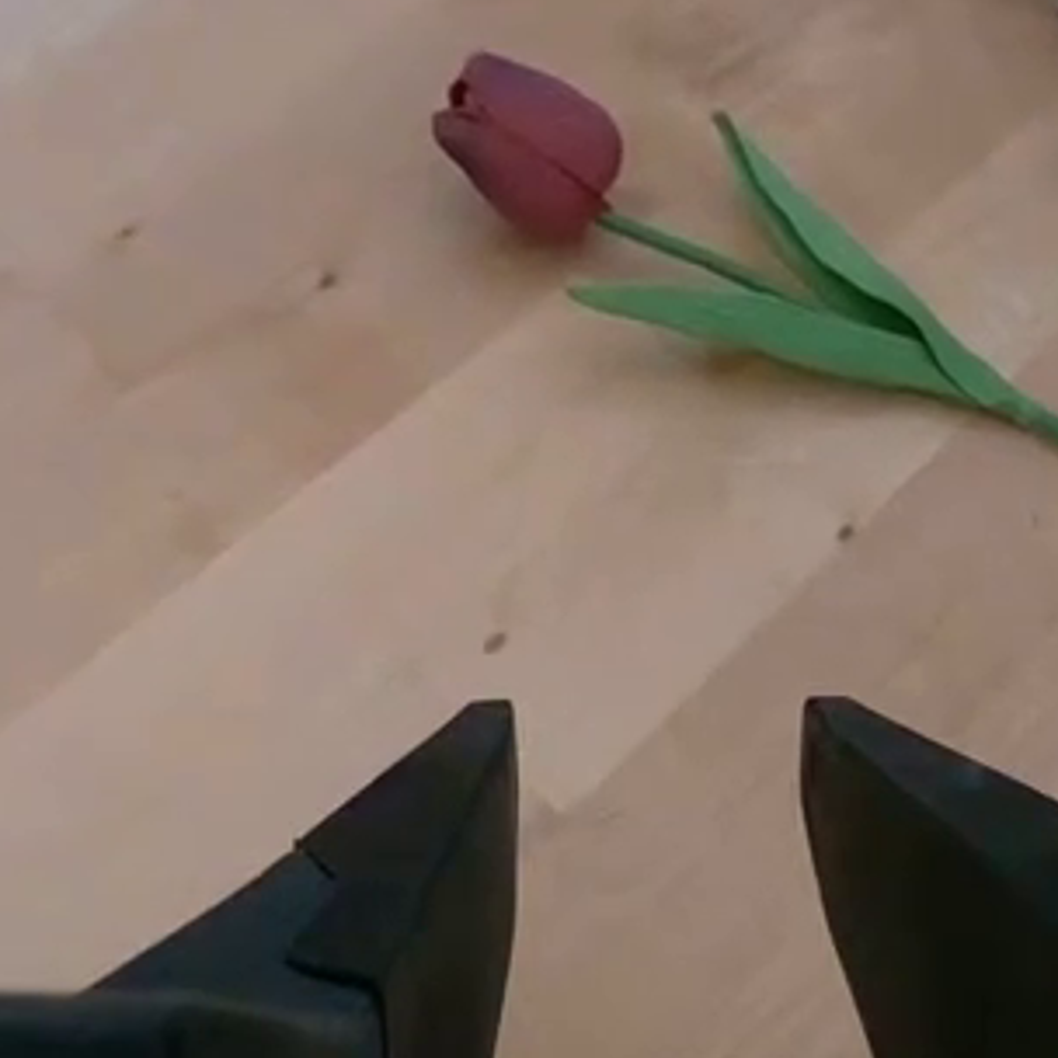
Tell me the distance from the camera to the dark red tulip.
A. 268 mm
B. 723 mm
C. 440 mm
A
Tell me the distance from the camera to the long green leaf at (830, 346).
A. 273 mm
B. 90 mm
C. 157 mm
A
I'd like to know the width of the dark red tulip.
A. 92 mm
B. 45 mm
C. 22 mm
B
